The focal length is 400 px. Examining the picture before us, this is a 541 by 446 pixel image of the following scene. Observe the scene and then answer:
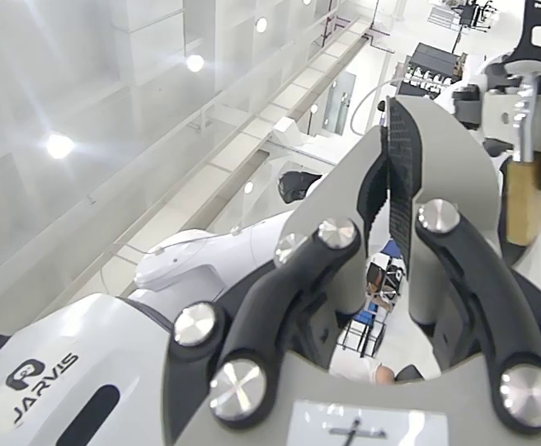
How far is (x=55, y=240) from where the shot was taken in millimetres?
4282

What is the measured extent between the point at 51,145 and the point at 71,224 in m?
0.866

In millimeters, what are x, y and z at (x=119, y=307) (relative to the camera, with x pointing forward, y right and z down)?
(580, -182, 101)

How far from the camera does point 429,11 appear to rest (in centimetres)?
527.8

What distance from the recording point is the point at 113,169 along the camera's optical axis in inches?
177.38

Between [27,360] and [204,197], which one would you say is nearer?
[27,360]

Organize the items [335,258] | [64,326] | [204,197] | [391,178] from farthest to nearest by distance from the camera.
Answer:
1. [204,197]
2. [64,326]
3. [391,178]
4. [335,258]

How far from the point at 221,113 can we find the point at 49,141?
2.159 meters

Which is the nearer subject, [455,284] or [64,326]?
[455,284]

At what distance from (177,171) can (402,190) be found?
536.8cm

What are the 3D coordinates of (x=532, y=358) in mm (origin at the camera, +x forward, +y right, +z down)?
(59, 41, 22)

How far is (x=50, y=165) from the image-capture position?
12.834ft

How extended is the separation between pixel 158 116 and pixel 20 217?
5.224ft

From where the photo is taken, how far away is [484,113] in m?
0.162

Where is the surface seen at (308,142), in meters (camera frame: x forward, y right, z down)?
(6.260, 0.618, -1.259)

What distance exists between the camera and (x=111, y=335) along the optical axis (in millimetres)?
532

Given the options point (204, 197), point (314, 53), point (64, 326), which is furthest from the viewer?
point (314, 53)

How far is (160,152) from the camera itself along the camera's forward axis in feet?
16.052

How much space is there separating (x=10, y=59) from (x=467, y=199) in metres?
3.854

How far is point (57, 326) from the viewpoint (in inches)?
21.41

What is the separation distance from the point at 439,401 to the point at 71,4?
401.1 cm

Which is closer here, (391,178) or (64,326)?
(391,178)

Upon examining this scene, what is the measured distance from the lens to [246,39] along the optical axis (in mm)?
5051
